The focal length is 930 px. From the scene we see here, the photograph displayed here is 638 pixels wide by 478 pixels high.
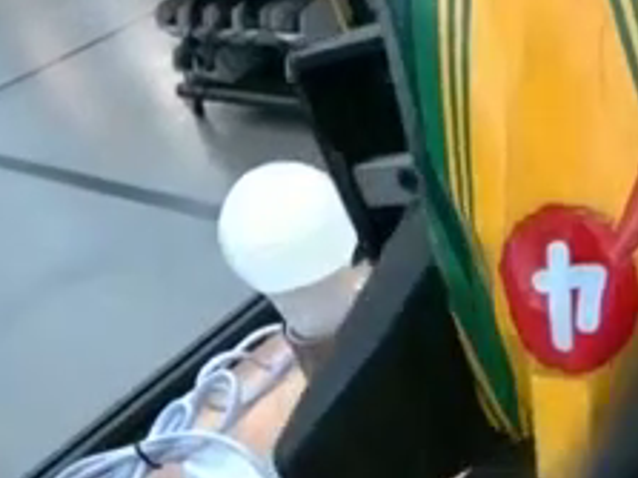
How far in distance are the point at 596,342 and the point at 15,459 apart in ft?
7.377

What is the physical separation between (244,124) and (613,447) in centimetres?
347.4

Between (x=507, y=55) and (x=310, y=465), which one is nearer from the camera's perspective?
(x=507, y=55)

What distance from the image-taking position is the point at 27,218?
338.3cm

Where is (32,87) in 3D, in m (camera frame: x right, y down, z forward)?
(-1.273, -0.684, 4.762)

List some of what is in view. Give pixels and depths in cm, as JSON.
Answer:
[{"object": "crayon box", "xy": [576, 299], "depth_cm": 8.4}]

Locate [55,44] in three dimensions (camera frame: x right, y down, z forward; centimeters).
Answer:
(-118.3, -89.5, 482.2)

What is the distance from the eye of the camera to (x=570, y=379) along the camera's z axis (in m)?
0.085

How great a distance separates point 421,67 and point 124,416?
1.512 feet

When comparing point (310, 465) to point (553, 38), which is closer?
point (553, 38)

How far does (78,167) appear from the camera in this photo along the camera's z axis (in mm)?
3647

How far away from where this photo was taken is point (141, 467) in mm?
489

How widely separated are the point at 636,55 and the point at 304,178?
0.319 metres

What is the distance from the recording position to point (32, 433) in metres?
2.246

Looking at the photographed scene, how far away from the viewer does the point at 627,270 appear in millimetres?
83

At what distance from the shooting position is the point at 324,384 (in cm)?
11.4

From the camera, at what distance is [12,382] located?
2485mm
